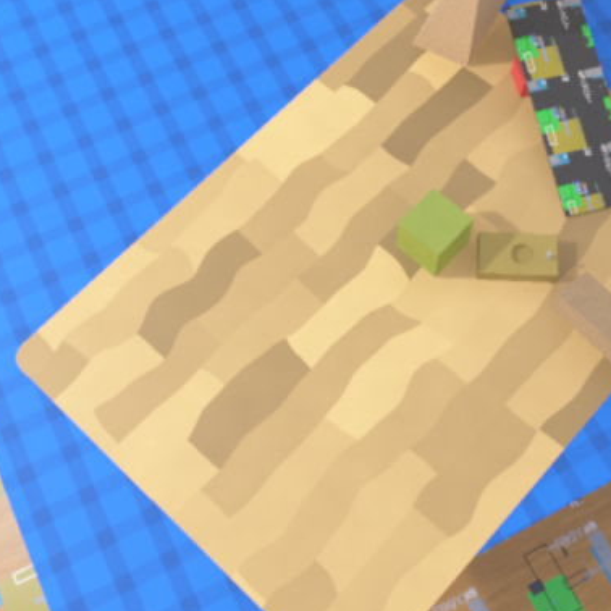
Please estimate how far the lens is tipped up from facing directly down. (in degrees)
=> 22
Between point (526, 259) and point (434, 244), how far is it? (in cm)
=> 9.7
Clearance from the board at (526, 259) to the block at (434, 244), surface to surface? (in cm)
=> 0.8
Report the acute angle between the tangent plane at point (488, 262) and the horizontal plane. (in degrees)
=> 0
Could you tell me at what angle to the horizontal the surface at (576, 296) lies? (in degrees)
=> 30
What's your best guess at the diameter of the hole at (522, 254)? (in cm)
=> 2.1
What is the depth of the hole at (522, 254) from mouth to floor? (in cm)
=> 0.5
